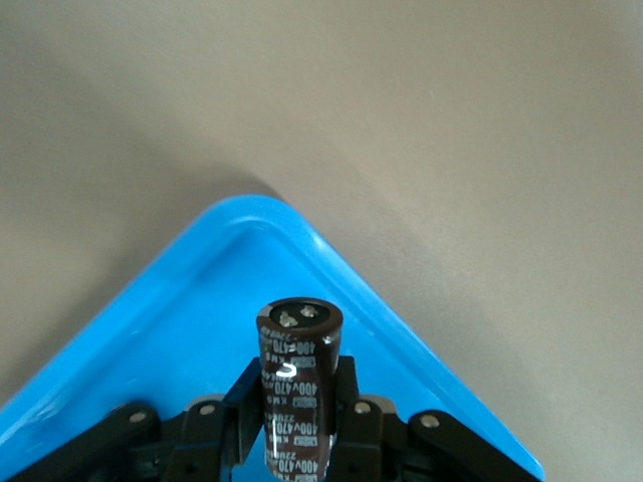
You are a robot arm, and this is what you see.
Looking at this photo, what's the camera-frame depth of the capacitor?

0.126 m

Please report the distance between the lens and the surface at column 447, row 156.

0.245 m

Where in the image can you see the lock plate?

not in this picture

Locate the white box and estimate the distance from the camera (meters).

white box not found

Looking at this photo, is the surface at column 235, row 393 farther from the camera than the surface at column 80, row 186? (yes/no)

no

